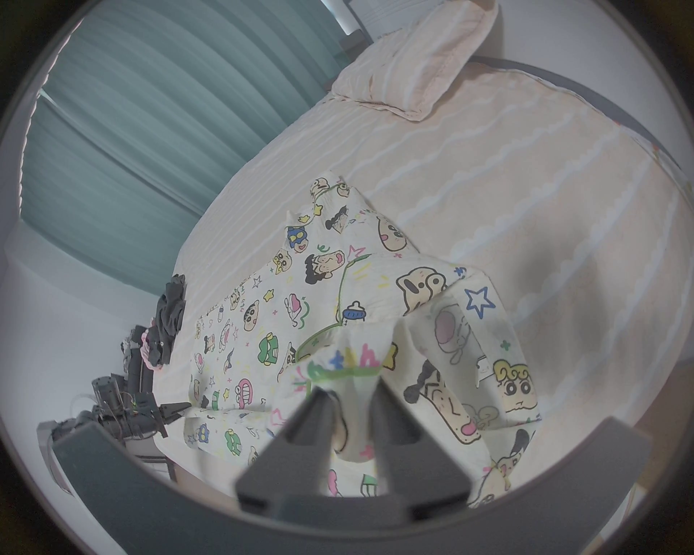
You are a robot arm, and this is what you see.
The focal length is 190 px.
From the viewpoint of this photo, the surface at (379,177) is 0.263 m away.
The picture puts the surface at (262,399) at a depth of 0.216 m.
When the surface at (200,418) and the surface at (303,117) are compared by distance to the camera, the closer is the surface at (200,418).
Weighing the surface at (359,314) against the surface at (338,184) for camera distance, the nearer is the surface at (359,314).
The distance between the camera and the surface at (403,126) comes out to 0.291 m.
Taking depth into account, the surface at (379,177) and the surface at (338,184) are 0.070 m apart.
